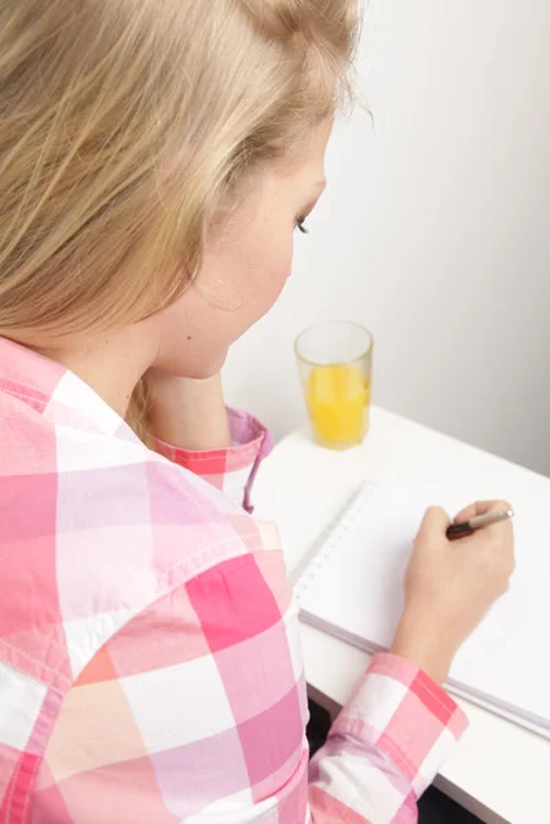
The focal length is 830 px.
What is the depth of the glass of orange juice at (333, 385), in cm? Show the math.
Edges: (335, 321), (335, 449)
Real size ≈ 14.7 cm
Size in pixels = 449 − 321 = 128 px
Depth = focal length × real size / size in pixels = 830 × 14.7 / 128 = 95.3 cm
